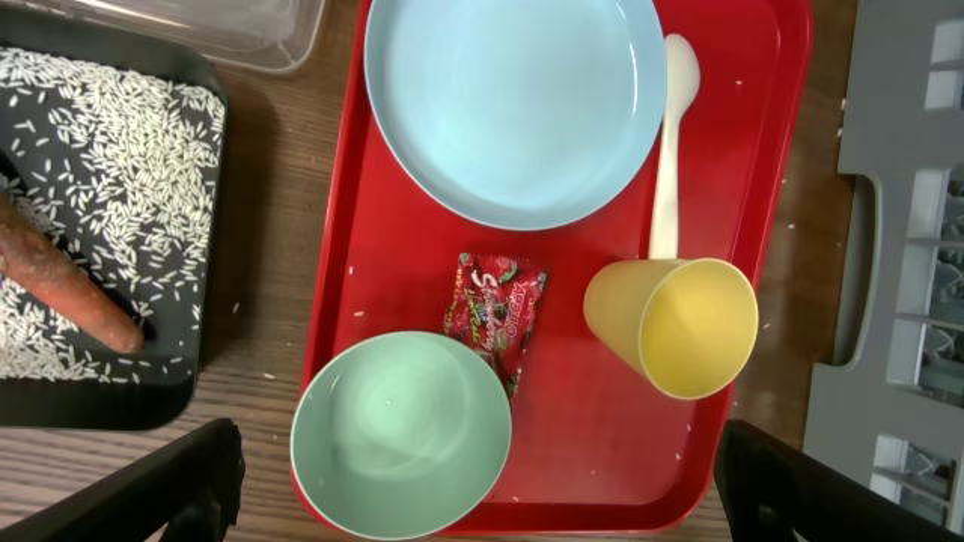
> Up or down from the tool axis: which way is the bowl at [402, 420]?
down
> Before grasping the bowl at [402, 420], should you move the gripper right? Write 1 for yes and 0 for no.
0
